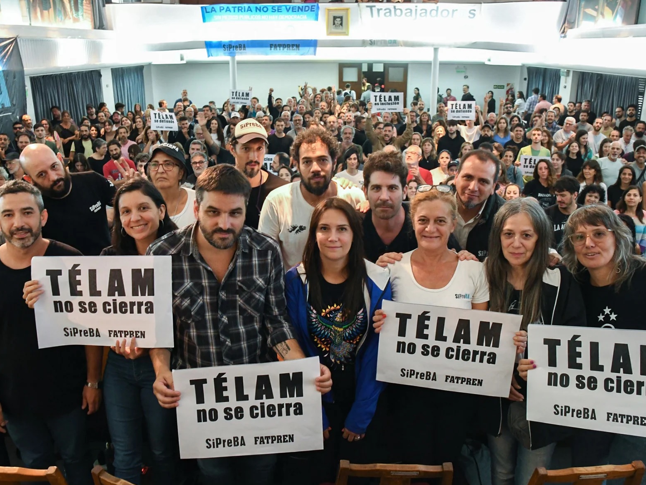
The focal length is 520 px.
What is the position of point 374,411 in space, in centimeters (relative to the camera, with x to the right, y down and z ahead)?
(25, 83, 253)

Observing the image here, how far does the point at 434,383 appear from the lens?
255cm

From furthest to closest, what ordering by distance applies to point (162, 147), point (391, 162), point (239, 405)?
point (162, 147) > point (391, 162) > point (239, 405)

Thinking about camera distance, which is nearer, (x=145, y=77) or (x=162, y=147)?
(x=162, y=147)

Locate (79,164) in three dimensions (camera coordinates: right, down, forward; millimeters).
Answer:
(-3463, -1114, 7330)

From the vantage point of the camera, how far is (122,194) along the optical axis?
8.36 ft

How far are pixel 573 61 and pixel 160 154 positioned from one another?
41.1 ft

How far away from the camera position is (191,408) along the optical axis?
2.31 meters

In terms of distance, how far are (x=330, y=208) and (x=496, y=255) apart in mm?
849

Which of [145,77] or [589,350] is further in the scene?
[145,77]

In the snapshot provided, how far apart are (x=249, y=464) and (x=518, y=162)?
20.5 feet

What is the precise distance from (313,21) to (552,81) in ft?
29.4

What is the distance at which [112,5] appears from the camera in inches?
571

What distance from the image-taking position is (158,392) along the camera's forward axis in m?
2.27

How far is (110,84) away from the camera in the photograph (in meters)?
16.2

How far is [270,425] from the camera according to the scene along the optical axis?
2.37m

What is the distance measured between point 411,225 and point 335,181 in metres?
0.79

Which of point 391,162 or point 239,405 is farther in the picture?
point 391,162

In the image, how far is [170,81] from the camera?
851 inches

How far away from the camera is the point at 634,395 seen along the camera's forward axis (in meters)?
2.36

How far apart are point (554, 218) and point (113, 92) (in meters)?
15.4

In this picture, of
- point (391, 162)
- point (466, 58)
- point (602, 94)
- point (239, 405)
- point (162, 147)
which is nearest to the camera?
point (239, 405)

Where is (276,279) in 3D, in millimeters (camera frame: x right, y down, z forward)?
(-216, 171, 2382)
